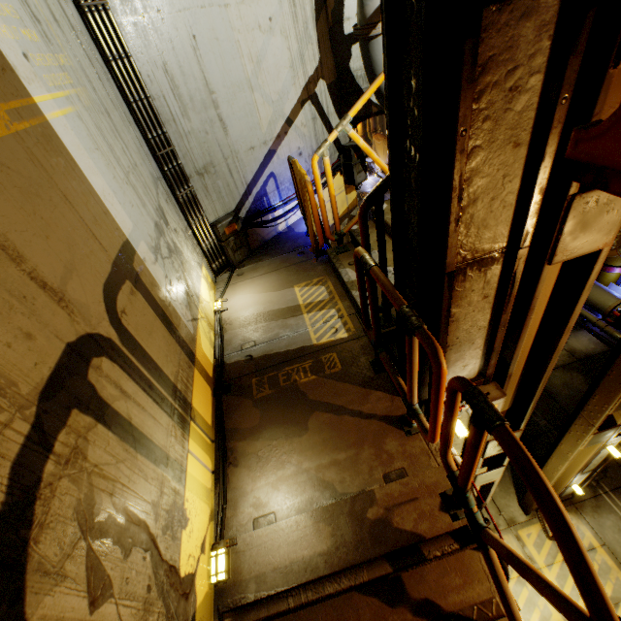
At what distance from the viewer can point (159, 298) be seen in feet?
9.61

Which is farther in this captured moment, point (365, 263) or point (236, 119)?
point (236, 119)

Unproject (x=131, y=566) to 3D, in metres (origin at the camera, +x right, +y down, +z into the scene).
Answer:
(-0.91, 1.30, 1.58)

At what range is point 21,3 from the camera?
2.24m

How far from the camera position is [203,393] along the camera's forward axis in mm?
3234

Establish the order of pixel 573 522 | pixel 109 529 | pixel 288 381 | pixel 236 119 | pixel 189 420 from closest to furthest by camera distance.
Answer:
1. pixel 109 529
2. pixel 189 420
3. pixel 288 381
4. pixel 236 119
5. pixel 573 522

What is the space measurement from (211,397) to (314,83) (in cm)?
571

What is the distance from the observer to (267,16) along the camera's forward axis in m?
4.66

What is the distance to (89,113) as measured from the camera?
108 inches

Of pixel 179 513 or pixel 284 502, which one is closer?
pixel 179 513

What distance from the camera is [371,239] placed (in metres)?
4.32

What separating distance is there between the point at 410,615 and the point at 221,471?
1743 mm

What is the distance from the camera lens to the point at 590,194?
1731mm

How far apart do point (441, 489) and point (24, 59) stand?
4.20 metres

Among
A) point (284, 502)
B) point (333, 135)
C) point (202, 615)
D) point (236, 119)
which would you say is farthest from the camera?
point (236, 119)

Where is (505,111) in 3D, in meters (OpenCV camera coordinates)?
(0.90, -0.92, 1.44)

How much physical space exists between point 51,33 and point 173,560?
4045 mm

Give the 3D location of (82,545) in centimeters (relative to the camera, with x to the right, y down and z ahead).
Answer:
(-99, 103, 135)

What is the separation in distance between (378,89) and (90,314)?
593cm

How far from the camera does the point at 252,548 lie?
7.69 ft

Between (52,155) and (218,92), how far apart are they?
3300 mm

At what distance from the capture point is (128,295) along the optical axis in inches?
94.3

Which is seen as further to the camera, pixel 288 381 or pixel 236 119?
pixel 236 119
